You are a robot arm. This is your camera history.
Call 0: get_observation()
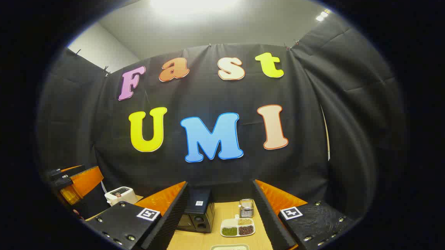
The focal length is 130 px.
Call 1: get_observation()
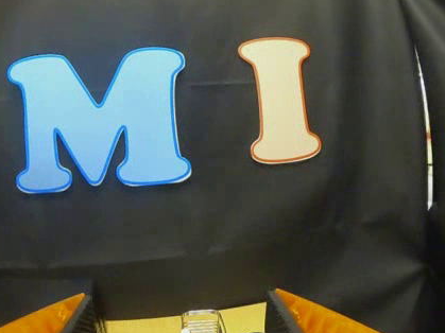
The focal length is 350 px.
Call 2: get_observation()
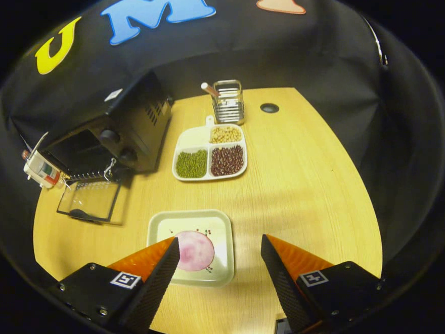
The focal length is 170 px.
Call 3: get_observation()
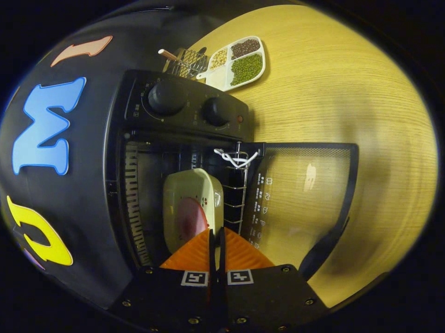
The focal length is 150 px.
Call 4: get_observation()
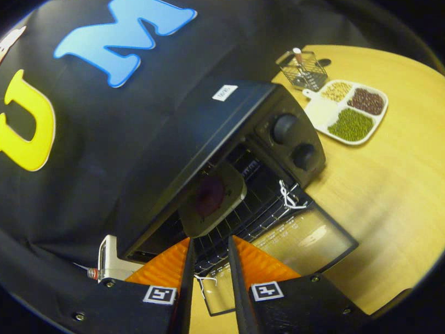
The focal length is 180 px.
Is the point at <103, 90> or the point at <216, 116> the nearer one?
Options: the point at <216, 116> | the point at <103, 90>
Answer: the point at <216, 116>
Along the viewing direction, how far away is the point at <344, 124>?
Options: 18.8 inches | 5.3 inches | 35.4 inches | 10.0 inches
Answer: 10.0 inches
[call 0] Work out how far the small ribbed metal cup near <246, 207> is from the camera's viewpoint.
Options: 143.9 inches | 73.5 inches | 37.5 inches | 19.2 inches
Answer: 19.2 inches
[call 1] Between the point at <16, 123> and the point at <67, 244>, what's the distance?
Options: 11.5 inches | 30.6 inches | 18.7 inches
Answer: 11.5 inches
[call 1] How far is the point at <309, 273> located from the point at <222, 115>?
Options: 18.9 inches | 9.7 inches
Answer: 18.9 inches
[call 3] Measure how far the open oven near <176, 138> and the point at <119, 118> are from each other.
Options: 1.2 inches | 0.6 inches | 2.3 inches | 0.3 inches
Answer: 2.3 inches
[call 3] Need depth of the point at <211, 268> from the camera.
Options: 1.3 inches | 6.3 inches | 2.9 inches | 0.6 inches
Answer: 2.9 inches
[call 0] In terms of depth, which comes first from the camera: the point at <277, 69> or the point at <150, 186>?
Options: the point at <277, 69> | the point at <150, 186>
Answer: the point at <150, 186>
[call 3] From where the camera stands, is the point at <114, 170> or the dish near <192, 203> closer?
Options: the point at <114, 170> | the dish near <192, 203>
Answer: the point at <114, 170>
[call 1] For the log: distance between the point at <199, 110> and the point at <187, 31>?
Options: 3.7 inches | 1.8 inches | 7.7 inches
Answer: 7.7 inches
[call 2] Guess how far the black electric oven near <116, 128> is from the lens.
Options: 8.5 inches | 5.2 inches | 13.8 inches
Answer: 8.5 inches
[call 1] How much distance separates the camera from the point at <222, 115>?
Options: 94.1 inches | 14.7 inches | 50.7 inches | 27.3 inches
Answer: 27.3 inches
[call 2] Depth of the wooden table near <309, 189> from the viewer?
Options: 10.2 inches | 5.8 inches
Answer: 10.2 inches
